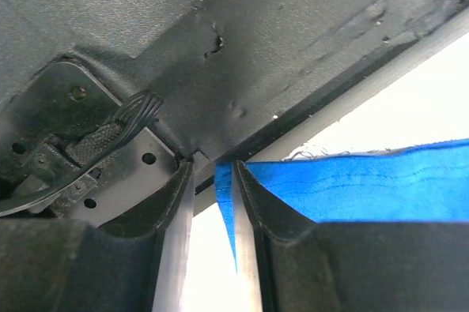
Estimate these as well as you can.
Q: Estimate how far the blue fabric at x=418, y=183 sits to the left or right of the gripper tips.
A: Right 10.1cm.
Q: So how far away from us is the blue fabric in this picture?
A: 15.1cm.
